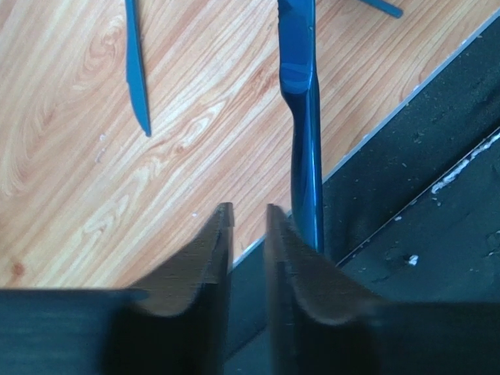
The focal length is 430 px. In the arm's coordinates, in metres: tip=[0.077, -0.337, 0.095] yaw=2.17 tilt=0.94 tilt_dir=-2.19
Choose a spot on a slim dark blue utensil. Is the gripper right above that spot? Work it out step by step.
Slim dark blue utensil: pixel (136, 80)
Spot straight below the gripper: (321, 197)
Error right in the picture ~ -0.120 m
Error up in the picture ~ 0.070 m
Picture right, in the arm's axes = (cos(yaw), sin(yaw)) = (cos(2.17), sin(2.17)) = (-0.564, 0.826)
Picture up, in the arm's axes = (-sin(yaw), cos(yaw)) = (-0.826, -0.564)
Move = error right * picture right + error up * picture up = -0.120 * (-0.564, 0.826) + 0.070 * (-0.826, -0.564) = (0.010, -0.139) m
New position = tip + move = (0.077, -0.337) + (0.010, -0.139) = (0.087, -0.476) m
Distance to move = sqrt(0.010**2 + (-0.139)**2) = 0.139 m
Lined up (within 0.02 m)? 0.139 >= 0.02, so no
